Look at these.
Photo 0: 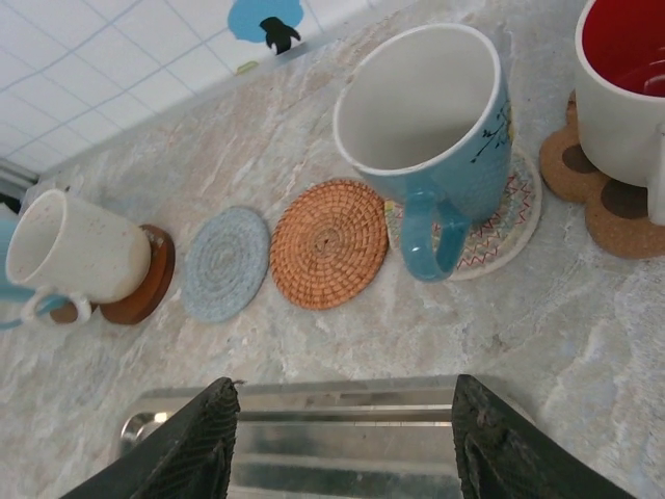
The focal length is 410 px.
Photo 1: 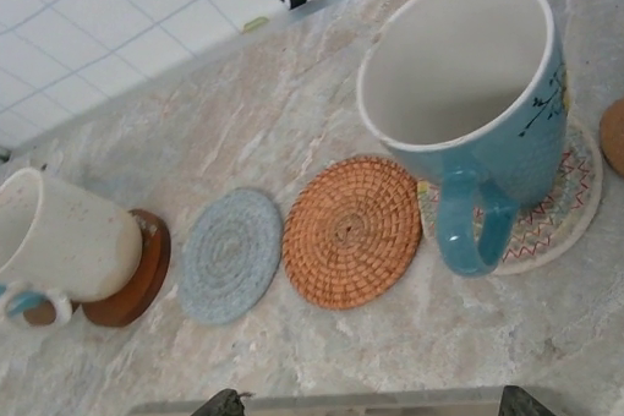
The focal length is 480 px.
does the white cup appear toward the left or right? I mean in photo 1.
left
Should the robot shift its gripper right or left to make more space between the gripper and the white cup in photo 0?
right
